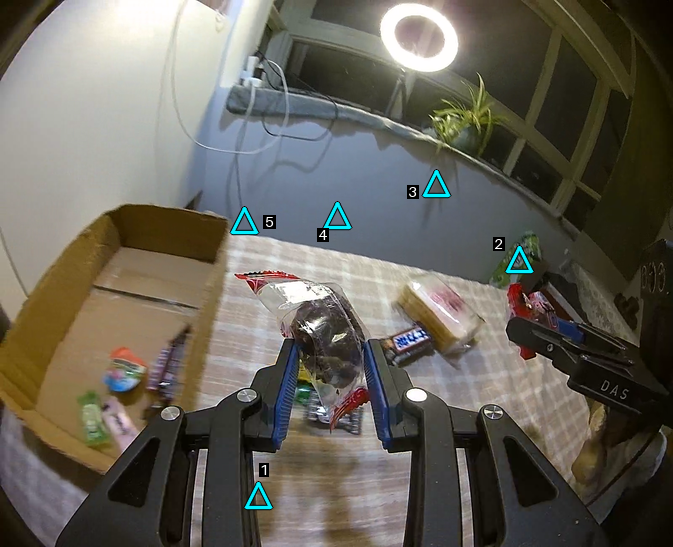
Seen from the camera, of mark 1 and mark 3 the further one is mark 3.
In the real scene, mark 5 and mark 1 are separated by 76.5 cm, point to point.
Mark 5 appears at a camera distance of 77.7 cm.
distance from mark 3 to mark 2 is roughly 46.6 cm
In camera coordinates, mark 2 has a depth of 80.3 cm.
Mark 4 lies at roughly 78.0 cm from the camera.
